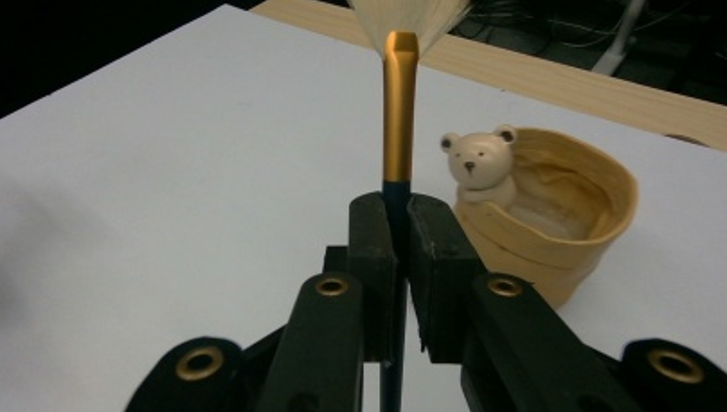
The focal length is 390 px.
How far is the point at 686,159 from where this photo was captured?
276 millimetres

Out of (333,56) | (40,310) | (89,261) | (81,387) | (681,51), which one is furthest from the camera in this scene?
(681,51)

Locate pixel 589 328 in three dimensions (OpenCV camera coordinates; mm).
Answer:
(122, 66, 210)

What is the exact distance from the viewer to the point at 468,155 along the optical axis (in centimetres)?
16.5

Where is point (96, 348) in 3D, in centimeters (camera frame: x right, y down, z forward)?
(-15.8, 8.4, 23.1)

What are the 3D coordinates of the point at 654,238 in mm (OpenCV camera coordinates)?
(180, 20, 240)

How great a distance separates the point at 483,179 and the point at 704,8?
1787mm

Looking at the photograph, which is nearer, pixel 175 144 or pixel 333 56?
pixel 175 144

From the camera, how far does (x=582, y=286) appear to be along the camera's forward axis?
22.6 cm

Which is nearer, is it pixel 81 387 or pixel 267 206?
pixel 81 387

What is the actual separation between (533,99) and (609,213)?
176mm

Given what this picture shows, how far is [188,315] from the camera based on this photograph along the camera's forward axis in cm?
23.8

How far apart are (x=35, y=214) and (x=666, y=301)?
17.20 inches

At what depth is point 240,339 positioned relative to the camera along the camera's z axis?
226 mm

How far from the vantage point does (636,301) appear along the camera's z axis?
0.217 metres

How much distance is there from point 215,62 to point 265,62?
59mm

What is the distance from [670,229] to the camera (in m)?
0.243

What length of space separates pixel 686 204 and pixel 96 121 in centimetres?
49.2

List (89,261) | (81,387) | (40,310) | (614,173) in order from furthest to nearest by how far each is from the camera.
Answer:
(89,261)
(40,310)
(81,387)
(614,173)

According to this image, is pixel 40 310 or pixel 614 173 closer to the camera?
pixel 614 173

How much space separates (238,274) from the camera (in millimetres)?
254

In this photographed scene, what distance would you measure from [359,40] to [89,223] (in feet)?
1.127

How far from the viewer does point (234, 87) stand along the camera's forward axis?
395mm
